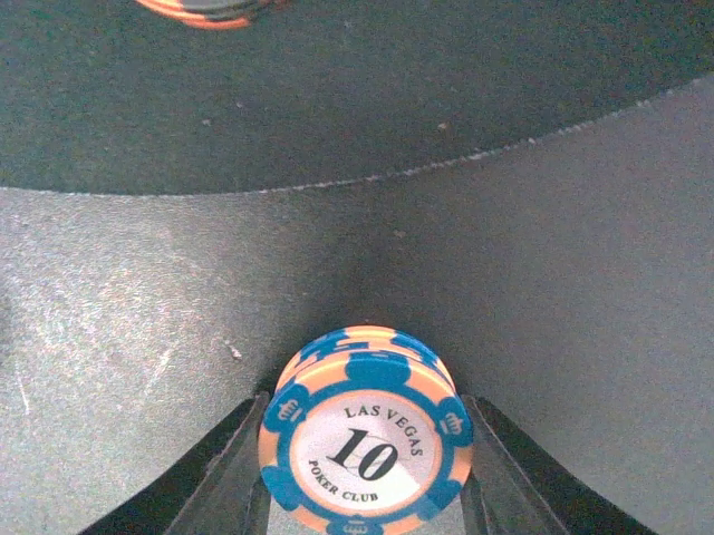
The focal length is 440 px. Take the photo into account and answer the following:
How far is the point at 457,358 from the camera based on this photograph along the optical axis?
9.4 cm

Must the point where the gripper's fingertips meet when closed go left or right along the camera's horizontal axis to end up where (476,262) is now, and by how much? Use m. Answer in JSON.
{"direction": "right", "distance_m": 0.022}

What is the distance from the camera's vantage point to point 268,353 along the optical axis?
9.2 cm

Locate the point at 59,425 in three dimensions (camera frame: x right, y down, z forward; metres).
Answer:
(-0.065, 0.035, 0.096)

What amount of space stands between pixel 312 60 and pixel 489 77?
3.1cm

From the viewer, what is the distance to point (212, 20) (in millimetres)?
70

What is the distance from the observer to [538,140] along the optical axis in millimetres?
80

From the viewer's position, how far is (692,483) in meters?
0.105

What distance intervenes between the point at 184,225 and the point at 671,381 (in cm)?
11.0

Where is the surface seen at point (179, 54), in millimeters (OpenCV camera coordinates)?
(-29, -37, 74)

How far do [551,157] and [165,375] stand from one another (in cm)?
9.0

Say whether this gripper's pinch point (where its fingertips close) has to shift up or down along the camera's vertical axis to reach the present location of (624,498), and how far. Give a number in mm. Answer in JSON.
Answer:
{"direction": "down", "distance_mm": 23}

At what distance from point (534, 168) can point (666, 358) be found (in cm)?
5.4

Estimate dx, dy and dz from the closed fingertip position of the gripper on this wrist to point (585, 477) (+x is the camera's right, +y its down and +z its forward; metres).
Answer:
(0.053, 0.017, 0.008)

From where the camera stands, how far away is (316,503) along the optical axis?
8.4 centimetres

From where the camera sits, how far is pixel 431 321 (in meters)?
0.091

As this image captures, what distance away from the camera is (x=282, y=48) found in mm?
74

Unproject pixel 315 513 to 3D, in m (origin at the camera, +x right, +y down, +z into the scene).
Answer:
(-0.007, 0.048, 0.084)

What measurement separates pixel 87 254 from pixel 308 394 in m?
0.051

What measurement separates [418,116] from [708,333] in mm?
79

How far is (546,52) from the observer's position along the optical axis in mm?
75

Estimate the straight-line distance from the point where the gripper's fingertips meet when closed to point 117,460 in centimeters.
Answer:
5.8
